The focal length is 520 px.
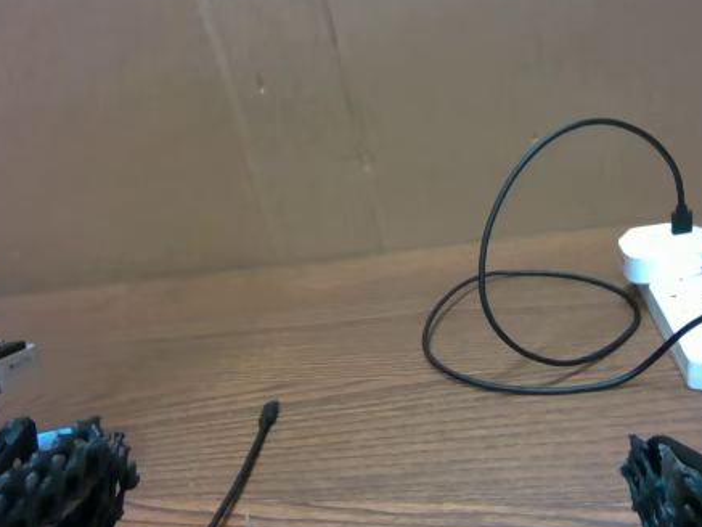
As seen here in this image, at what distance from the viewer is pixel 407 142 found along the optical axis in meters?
0.60

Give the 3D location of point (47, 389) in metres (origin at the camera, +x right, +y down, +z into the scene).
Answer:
(-0.307, 0.128, 0.547)

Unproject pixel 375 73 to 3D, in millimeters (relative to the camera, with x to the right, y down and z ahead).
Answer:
(27, -208, 571)

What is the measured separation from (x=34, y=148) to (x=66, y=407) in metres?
0.42

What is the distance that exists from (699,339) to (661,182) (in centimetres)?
27.0

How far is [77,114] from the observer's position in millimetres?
703

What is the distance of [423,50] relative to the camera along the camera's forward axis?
1.794 feet

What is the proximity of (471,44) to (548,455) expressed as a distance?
40.9 centimetres

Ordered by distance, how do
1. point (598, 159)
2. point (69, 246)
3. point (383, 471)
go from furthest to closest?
point (69, 246) → point (598, 159) → point (383, 471)

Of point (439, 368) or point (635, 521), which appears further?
point (439, 368)

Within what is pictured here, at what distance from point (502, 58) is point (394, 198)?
196 mm

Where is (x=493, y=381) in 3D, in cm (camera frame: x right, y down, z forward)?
(10.8, 8.9, 38.4)

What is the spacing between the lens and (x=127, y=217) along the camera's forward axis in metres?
0.76

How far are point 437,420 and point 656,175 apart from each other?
1.234 ft

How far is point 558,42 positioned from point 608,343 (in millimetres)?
306

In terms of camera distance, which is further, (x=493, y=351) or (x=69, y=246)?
(x=69, y=246)

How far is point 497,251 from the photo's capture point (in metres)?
0.58

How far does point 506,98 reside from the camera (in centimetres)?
54.4

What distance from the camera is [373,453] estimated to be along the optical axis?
0.35 m

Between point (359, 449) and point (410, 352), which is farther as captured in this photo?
point (410, 352)

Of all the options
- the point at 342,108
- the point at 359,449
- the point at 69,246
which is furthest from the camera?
the point at 69,246

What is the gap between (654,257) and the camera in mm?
394

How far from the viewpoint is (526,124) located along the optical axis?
0.55m
